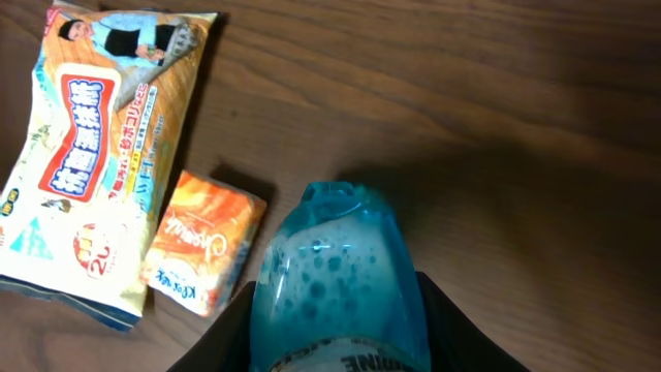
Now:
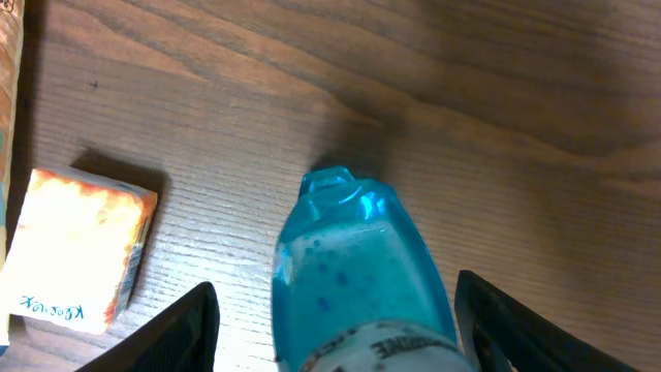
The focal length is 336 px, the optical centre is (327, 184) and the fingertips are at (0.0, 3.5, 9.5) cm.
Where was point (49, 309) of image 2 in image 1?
[172, 285]
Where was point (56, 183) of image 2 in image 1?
[194, 182]
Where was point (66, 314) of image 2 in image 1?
[183, 292]
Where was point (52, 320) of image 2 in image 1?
[173, 296]
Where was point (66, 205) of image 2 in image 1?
[198, 199]
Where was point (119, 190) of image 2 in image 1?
[237, 192]
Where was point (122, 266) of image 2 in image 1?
[229, 257]
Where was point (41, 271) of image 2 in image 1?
[173, 252]
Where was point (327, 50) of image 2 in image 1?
[427, 79]
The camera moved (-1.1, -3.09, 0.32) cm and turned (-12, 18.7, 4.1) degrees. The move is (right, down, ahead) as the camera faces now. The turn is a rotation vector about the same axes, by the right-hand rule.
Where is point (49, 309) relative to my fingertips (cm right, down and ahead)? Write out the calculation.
Match in image 1: (172, 285)
Lens distortion: small
Corrected for the turn = (172, 285) rotated by (12, -18.7, -4.1) degrees = (29, 243)
Parallax in y = 243 - 309 = -66 px
Pixels from centre = 243 - 184 = 59 px
Depth = (focal length × move down - pixels from centre × move ahead) / parallax = (336 × (-3.09) - 59 × 0.32) / (-66) = (-1038.24 - 18.88) / (-66) = -1057.12 / (-66) = 16.0 cm
Right of the camera ≈ -13.4 cm
Down from the camera ≈ 6.1 cm
From the fingertips = (right, down, depth) - fingertips = (-13.4, 6.1, 16.0) - (0.0, 3.5, 9.5) = (-13.4, 2.6, 6.5) cm
Between the fingers? no
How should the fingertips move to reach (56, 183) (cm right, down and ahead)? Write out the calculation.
Match in image 1: (194, 182)
Lens distortion: small
Corrected for the turn = (194, 182) rotated by (12, -18.7, -4.1) degrees = (34, 118)
Parallax in y = 118 - 183 = -65 px
Pixels from centre = 118 - 184 = -66 px
Depth = (focal length × move down - pixels from centre × move ahead) / parallax = (336 × (-3.09) - (-66) × 0.32) / (-65) = (-1038.24 - (-21.12)) / (-65) = -1017.12 / (-65) = 15.6 cm
Right of the camera = (x - centre x) × depth / focal length = (56 - 327) × 15.6 / 336 = -12.6 cm
Down from the camera = (y - centre y) × depth / focal length = (183 - 184) × 15.6 / 336 = 0.0 cm
From the fingertips = (right, down, depth) - fingertips = (-12.6, 0.0, 15.6) - (0.0, 3.5, 9.5) = (-12.6, -3.5, 6.1) cm
Between the fingers? no
